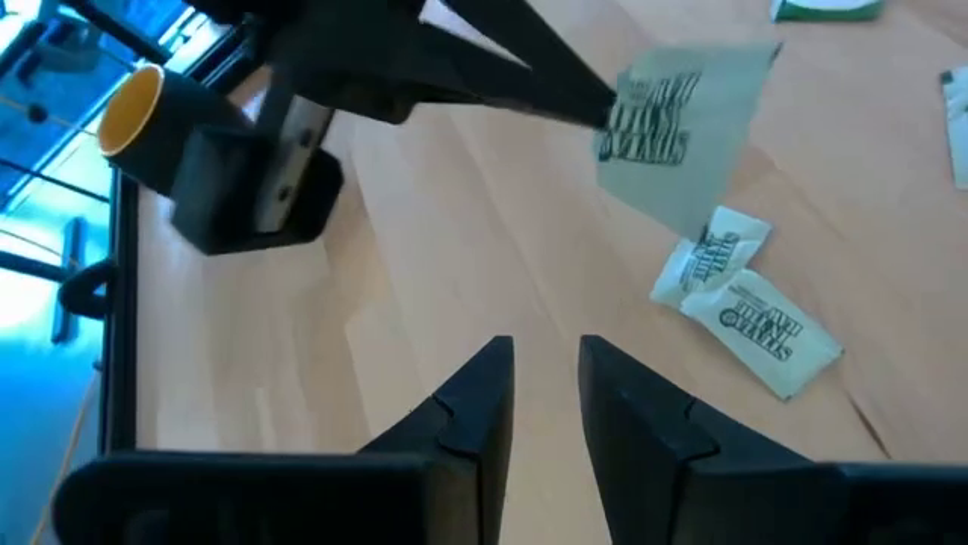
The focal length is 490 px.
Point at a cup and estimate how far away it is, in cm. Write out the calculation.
Location: (159, 105)
Opposite edges: (132, 176), (200, 85)
Size in pixels = √((200 - 132)² + (176 - 85)²) = 114 px
Physical size ≈ 9.4 cm
Depth = focal length · physical size / size in pixels = 490 · 9.4 / 114 = 40.4 cm
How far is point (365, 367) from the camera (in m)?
0.33
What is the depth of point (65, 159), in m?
2.80
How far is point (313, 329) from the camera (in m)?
0.37
